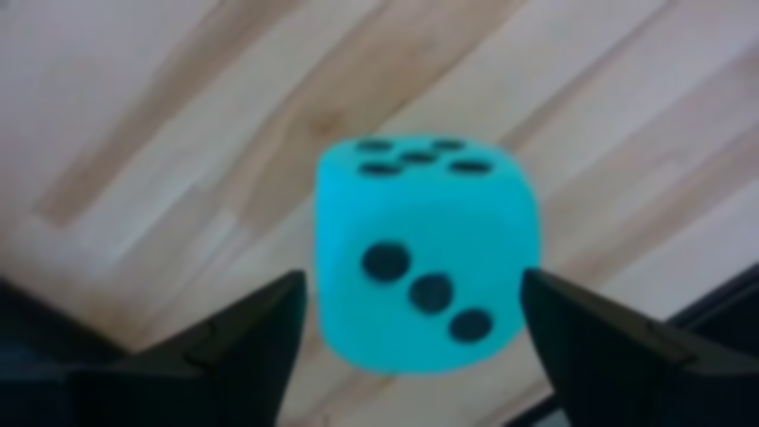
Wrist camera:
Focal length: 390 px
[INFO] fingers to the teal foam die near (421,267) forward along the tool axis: 2.0 centimeters
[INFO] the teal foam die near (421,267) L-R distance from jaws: 0.3 centimeters right
